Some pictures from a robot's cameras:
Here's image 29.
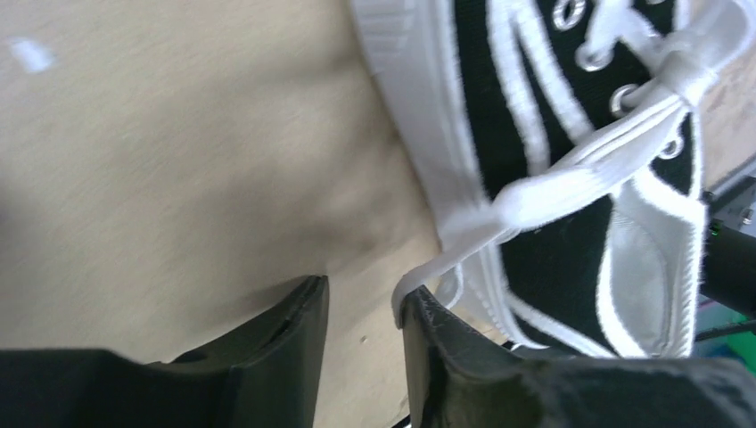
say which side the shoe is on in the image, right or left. Right
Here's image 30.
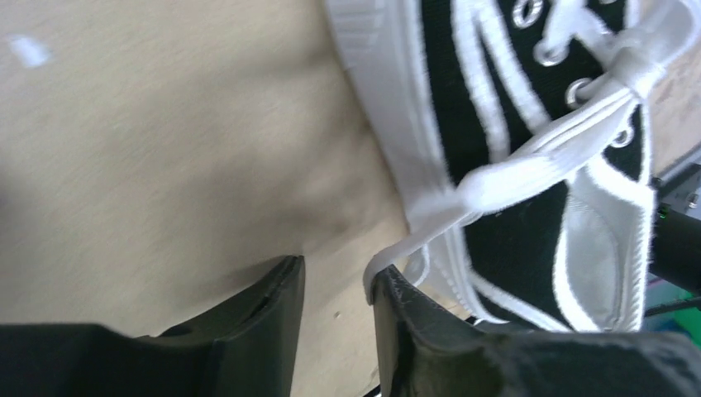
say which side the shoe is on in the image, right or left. Right
